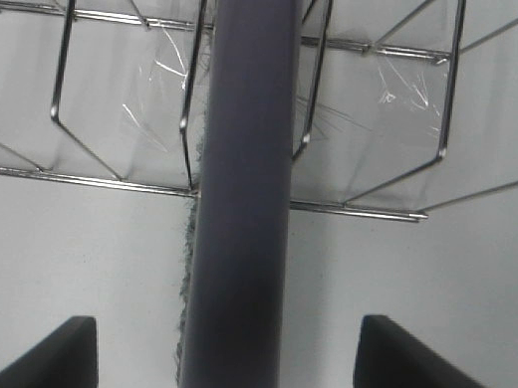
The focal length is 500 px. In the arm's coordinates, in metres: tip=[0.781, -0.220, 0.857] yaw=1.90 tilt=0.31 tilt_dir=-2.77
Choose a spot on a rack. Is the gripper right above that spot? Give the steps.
Rack: pixel (136, 19)
Going straight down, the gripper lands at: (226, 336)
Gap right in the picture: about -0.044 m
Gap up in the picture: about 0.125 m
Picture right, in the arm's axes = (cos(yaw), sin(yaw)) = (cos(1.90), sin(1.90)) = (-0.323, 0.946)
Picture up, in the arm's axes = (-sin(yaw), cos(yaw)) = (-0.946, -0.323)
Move = gap right * picture right + gap up * picture up = -0.044 * (-0.323, 0.946) + 0.125 * (-0.946, -0.323) = (-0.104, -0.082) m
New position = tip + move = (0.781, -0.220) + (-0.104, -0.082) = (0.677, -0.302) m
Length of the move = sqrt((-0.104)^2 + (-0.082)^2) = 0.132 m
Lined up (within 0.02 m)? 0.132 >= 0.02, so no
